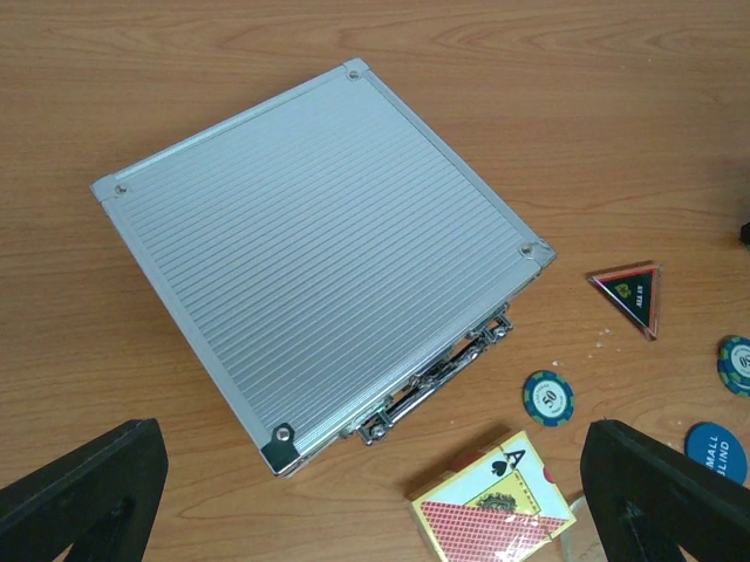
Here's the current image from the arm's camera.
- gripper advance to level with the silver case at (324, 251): 18 centimeters
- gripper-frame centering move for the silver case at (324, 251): left: 3 centimeters, down: 2 centimeters
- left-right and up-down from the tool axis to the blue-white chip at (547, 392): right: 13 centimeters, down: 14 centimeters
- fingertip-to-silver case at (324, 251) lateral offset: left: 3 centimeters
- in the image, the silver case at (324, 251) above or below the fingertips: above
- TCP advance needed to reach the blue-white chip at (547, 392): 20 centimeters
